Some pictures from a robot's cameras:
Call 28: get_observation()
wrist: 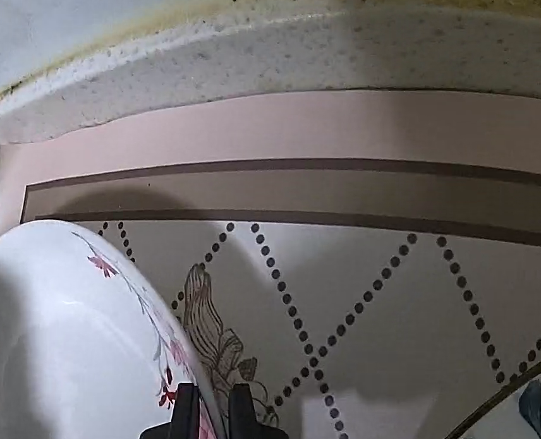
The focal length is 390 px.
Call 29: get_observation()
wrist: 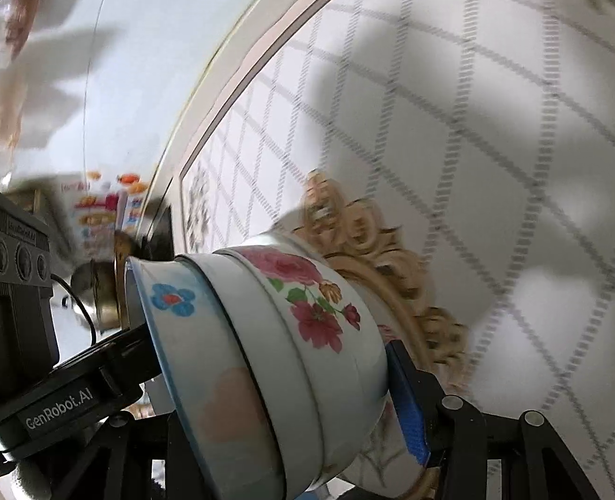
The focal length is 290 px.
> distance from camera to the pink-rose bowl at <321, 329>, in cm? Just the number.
9
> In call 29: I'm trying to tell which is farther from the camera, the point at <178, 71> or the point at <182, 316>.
point at <178, 71>
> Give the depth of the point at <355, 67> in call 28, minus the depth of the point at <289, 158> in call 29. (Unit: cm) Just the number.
-16
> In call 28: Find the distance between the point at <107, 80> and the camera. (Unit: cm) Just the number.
14
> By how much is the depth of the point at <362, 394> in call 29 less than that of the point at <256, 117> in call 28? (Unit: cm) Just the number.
6
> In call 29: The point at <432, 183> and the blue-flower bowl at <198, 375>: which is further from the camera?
point at <432, 183>
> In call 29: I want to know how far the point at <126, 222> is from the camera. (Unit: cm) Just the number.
89
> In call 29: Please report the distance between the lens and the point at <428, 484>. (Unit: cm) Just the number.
17
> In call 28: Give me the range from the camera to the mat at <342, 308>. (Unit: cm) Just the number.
12
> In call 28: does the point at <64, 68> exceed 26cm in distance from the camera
No.
